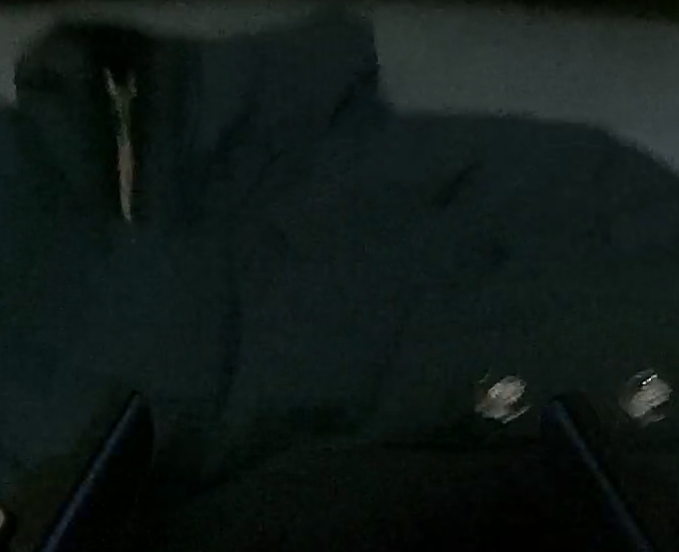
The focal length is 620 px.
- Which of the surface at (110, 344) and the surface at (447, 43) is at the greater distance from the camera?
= surface at (447, 43)
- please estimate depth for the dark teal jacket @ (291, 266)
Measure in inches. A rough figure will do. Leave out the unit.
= 9
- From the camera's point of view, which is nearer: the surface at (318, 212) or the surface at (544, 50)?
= surface at (318, 212)
